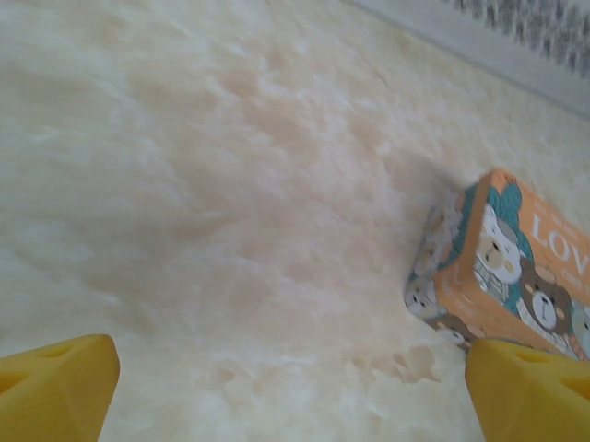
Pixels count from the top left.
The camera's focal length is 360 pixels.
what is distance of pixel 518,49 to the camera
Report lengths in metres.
0.554m
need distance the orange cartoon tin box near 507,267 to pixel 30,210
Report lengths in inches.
12.2in
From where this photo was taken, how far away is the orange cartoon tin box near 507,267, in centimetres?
25.2cm
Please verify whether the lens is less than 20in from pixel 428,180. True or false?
true
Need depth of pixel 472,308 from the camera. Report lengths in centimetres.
25.1cm
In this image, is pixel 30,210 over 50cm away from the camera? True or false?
false
